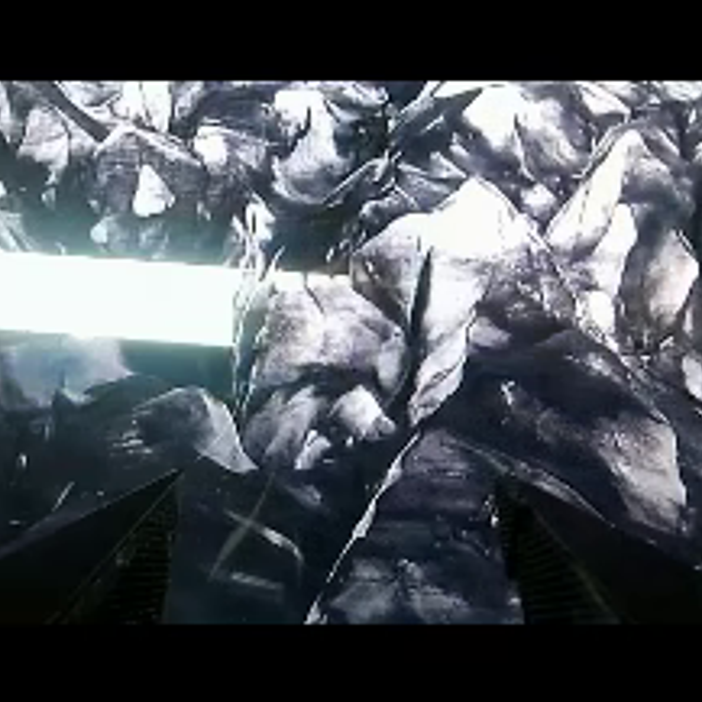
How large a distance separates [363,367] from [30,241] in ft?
0.476

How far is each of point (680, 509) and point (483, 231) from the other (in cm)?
14.9

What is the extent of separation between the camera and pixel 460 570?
34.2 centimetres

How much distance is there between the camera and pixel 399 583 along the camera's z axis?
1.124 ft

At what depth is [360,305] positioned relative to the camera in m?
0.321

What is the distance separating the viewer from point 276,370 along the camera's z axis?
1.067 ft

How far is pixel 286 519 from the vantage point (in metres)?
0.337

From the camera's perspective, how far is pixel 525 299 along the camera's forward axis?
323mm

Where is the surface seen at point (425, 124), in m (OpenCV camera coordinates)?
(0.029, -0.089, 0.307)

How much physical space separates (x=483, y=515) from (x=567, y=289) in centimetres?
10.3

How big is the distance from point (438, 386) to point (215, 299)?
100mm

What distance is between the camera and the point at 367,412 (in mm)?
330

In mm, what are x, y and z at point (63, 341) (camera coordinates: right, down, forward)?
(-120, -4, 321)

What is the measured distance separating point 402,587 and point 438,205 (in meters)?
0.166

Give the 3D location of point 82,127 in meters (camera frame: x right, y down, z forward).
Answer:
(-0.105, -0.088, 0.303)

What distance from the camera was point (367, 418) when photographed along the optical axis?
13.03 inches

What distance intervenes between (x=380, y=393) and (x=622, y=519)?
0.394ft

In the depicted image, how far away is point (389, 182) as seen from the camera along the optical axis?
311mm
